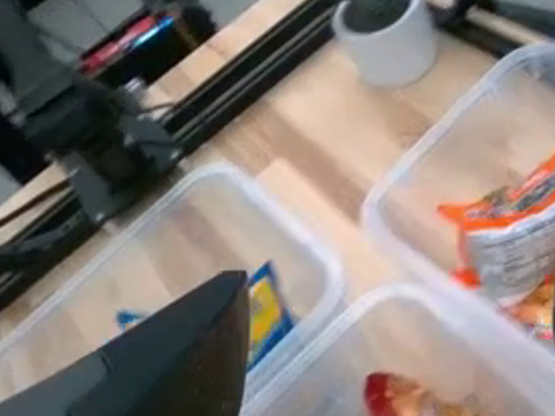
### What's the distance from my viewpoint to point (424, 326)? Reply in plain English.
The estimated depth of point (424, 326) from the camera is 37.6 centimeters.

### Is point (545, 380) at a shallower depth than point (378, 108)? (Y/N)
Y

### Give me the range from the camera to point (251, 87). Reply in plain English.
The z-distance from the camera to point (251, 87) is 82.3 centimeters.

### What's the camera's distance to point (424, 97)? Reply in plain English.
Relative to the camera, point (424, 97) sits at a depth of 69.2 centimeters.

